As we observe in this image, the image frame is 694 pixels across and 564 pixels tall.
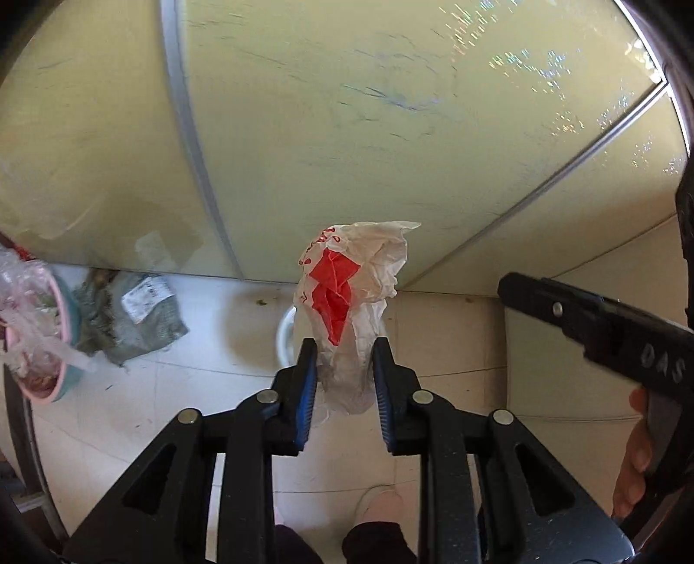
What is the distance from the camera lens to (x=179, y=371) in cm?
42.9

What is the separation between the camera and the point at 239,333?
482mm

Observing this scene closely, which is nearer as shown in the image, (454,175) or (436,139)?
(436,139)

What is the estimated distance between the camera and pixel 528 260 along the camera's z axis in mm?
404

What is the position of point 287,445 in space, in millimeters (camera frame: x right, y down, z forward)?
(-15, 44, 61)

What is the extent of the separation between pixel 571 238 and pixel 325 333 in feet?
1.397

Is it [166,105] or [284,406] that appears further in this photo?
[166,105]

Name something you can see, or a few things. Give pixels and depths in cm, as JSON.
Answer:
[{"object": "grey packet", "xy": [139, 317], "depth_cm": 36.8}]

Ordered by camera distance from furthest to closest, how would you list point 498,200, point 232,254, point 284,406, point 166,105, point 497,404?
point 497,404 → point 232,254 → point 498,200 → point 166,105 → point 284,406

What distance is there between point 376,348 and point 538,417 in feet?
2.151

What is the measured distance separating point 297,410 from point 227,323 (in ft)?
1.528

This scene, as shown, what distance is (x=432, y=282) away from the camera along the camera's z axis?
1.753 feet

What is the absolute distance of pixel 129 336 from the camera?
0.350m

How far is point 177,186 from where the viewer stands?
198mm

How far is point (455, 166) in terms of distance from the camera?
20.0 cm

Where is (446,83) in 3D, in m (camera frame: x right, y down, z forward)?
(0.061, -0.120, 0.121)

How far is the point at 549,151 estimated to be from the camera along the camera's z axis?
161mm

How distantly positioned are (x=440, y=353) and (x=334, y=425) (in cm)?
29.7
